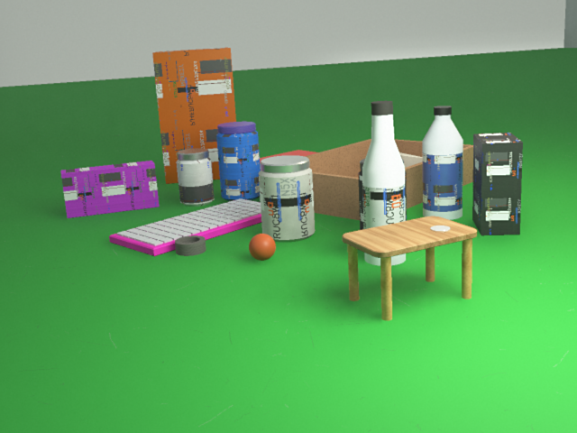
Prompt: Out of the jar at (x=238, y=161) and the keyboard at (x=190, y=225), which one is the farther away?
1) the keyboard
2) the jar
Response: 2

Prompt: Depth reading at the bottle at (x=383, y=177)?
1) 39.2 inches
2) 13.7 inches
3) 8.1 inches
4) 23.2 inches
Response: 1

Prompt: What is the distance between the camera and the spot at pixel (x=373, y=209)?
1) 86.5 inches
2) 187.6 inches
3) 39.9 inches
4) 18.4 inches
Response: 3

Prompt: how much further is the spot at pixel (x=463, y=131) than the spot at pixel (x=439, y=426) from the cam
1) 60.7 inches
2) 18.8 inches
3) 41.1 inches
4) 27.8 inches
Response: 1

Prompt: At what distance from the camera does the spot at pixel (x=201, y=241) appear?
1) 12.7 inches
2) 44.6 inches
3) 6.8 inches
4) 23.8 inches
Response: 2

